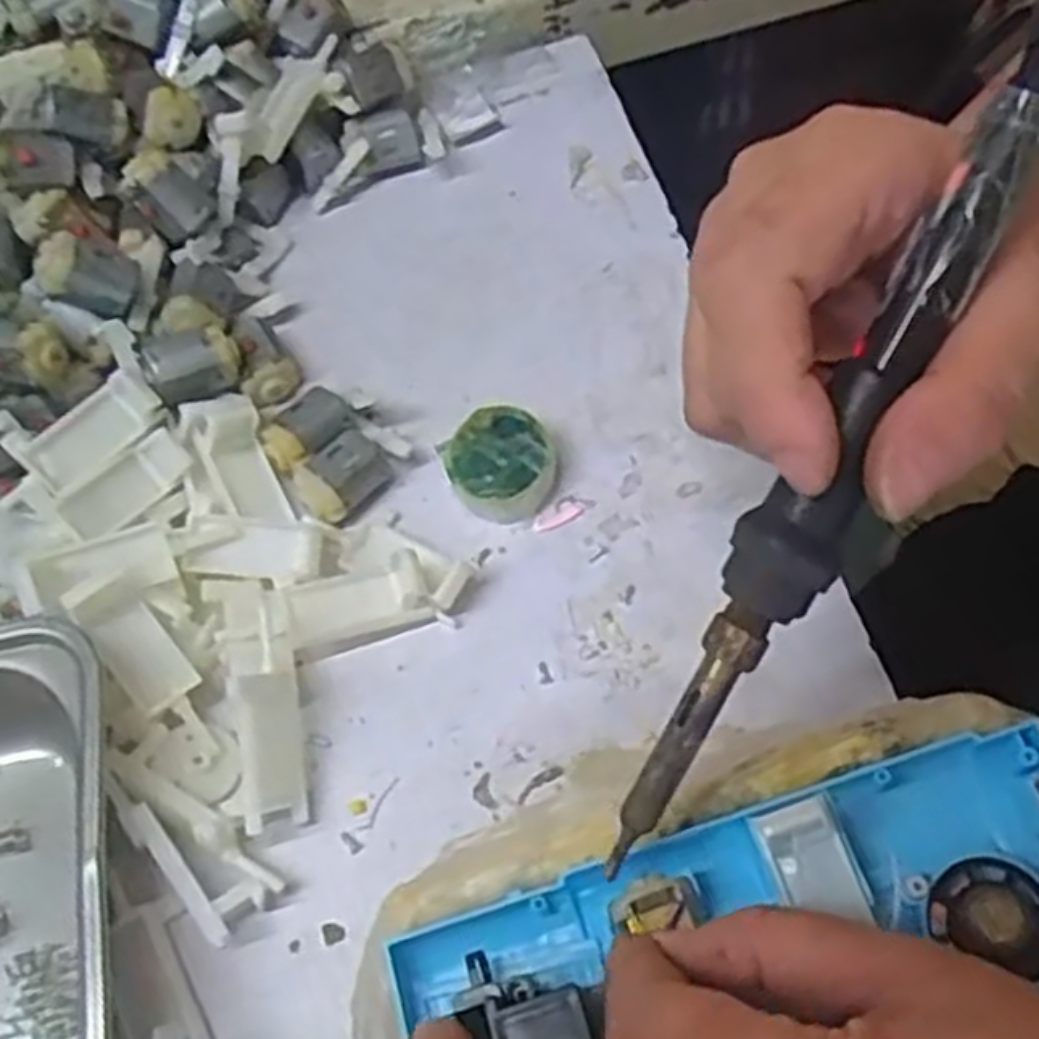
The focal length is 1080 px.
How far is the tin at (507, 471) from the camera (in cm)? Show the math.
Edge pixels: (499, 404), (500, 524)
Physical span ≈ 3.7 cm
Span in pixels = sqrt((500 - 499)^2 + (524 - 404)^2) = 120 px
Distance = focal length * physical span / span in pixels = 1080 * 3.7 / 120 = 33.3 cm
